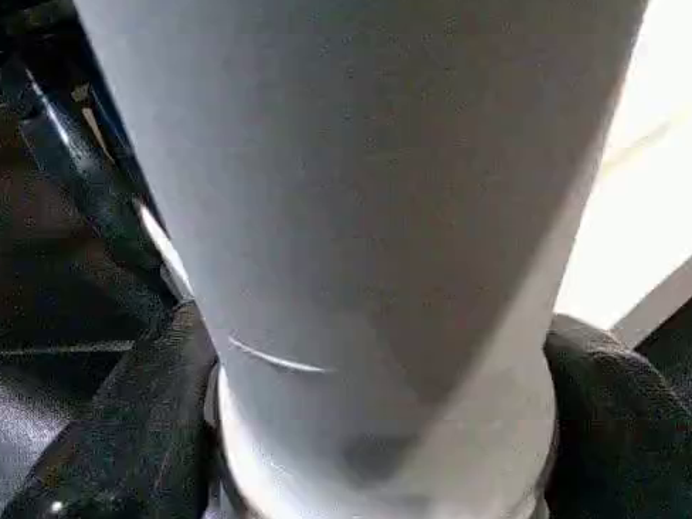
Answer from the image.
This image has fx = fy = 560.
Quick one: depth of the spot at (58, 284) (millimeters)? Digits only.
193

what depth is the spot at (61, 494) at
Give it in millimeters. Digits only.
58

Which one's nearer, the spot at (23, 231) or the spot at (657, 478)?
spot at (657, 478)

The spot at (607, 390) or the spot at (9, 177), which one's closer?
spot at (607, 390)

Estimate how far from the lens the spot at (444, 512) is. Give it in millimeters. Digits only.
75

